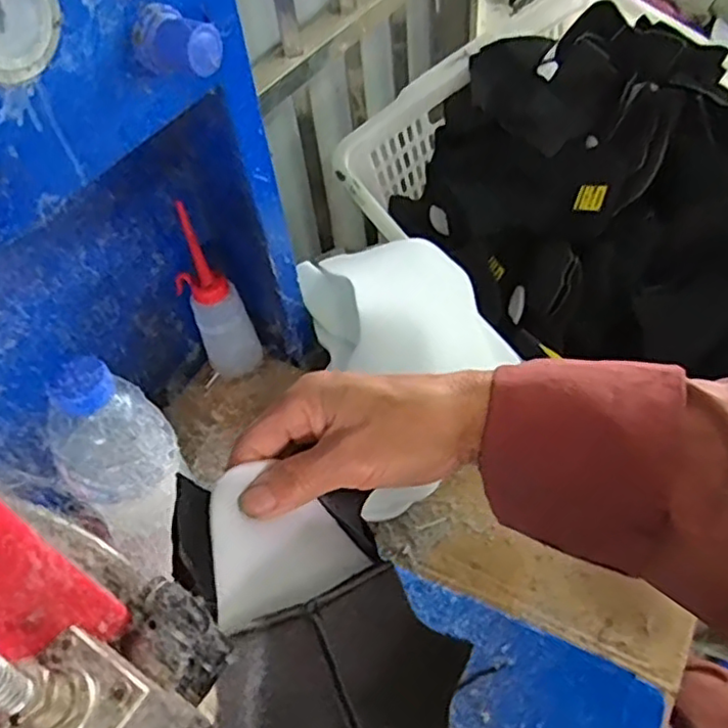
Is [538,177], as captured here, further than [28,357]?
Yes

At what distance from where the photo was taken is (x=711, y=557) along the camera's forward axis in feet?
1.024

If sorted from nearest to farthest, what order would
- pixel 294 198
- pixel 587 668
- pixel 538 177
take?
pixel 587 668 < pixel 538 177 < pixel 294 198

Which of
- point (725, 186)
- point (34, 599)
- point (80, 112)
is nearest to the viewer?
point (34, 599)

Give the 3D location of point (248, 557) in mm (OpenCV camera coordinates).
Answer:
(-57, 95, 326)

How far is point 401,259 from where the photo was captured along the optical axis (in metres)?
0.652

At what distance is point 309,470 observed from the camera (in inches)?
12.64

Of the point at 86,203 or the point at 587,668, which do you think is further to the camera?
the point at 86,203

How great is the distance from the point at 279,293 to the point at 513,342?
0.730 feet

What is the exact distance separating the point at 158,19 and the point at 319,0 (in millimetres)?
416

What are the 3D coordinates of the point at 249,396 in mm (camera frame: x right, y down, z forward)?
(-110, 31, 642)

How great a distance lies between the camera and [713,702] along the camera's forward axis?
515mm

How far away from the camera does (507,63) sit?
754 millimetres

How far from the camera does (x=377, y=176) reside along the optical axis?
2.638 feet

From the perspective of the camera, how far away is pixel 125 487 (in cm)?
48.7

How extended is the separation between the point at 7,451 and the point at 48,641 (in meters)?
0.385

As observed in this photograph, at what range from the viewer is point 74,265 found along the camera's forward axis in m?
0.523

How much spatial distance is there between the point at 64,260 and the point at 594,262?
0.505 meters

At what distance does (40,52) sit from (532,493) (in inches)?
12.94

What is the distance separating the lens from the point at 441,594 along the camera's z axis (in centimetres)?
50.6

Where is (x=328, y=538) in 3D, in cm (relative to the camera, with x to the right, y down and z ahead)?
(-1.8, 9.0, 34.1)

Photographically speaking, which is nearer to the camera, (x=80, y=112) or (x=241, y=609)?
(x=241, y=609)

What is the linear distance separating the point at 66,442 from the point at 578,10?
74.2 cm
